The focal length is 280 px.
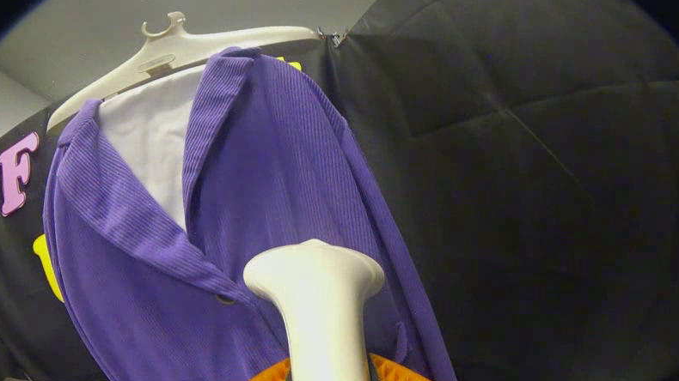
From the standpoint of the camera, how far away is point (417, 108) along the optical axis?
781 mm

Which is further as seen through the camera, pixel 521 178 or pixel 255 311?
pixel 521 178

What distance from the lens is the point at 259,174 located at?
254 mm

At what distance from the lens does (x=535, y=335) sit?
0.456m

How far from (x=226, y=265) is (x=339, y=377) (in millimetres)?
172

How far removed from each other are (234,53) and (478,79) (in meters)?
0.552

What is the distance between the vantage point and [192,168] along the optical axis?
0.753 ft

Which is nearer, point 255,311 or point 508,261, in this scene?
point 255,311

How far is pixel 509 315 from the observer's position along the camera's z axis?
53.2cm

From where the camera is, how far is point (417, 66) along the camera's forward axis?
0.745 m

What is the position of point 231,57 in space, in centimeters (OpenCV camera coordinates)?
(-11.1, -16.9, 25.6)

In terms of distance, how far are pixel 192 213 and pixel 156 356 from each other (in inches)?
6.96

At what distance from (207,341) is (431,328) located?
24.4 centimetres

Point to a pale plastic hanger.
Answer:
(180,53)

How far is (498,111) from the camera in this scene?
0.543m

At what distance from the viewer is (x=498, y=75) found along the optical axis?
1.689ft

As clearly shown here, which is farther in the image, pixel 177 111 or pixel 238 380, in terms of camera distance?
pixel 177 111

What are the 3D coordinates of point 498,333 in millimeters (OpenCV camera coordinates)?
(420, 400, 550)
